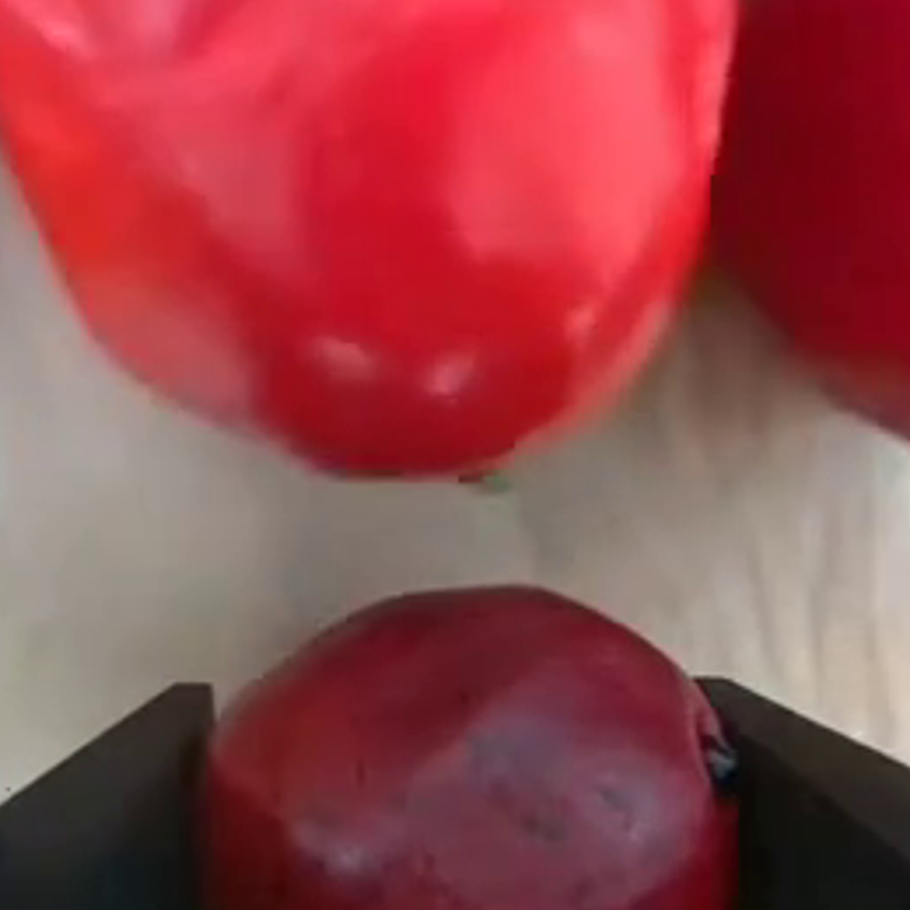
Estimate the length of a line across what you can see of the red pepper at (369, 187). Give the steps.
Real span ~ 4.8 cm
Opposite edges: (22, 187), (705, 187)
Apparent span = 705 - 22 = 683 px
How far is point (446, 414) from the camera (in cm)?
8.0
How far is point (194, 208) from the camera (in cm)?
7.2
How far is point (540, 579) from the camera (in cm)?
12.8
